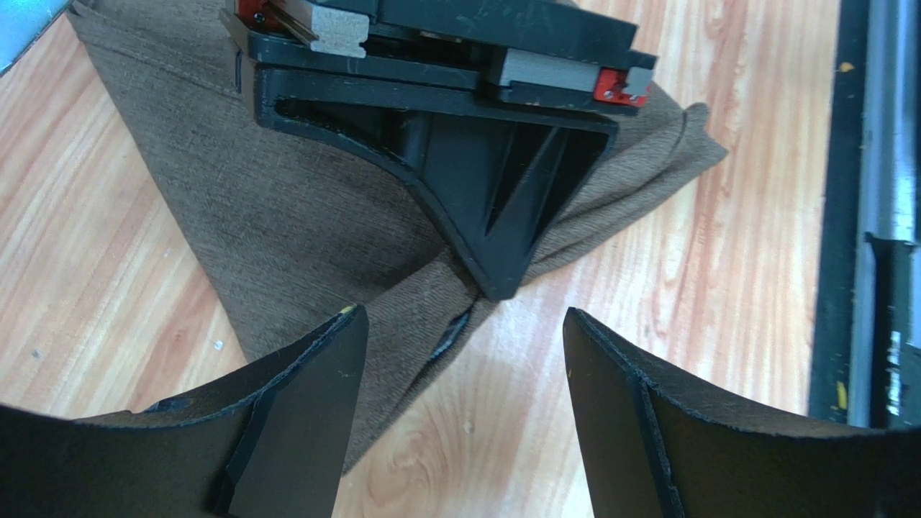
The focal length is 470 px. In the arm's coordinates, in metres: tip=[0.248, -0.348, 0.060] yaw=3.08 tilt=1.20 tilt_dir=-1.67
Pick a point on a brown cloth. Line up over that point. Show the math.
Brown cloth: pixel (314, 239)
Going straight down, the gripper lands at: (454, 344)
Offset right in the image ≈ -0.061 m
Offset up in the image ≈ 0.042 m
Image right, in the arm's axes = (cos(yaw), sin(yaw)) = (cos(3.08), sin(3.08)) = (-0.998, 0.062)
Image up, in the arm's axes = (-sin(yaw), cos(yaw)) = (-0.062, -0.998)
Move = offset right * image right + offset up * image up = -0.061 * (-0.998, 0.062) + 0.042 * (-0.062, -0.998) = (0.058, -0.046) m
Goal = tip + move = (0.248, -0.348) + (0.058, -0.046) = (0.306, -0.394) m
Distance to move = sqrt(0.058^2 + (-0.046)^2) = 0.074 m
Lined up before the move (within 0.02 m)? 0.074 >= 0.02, so no
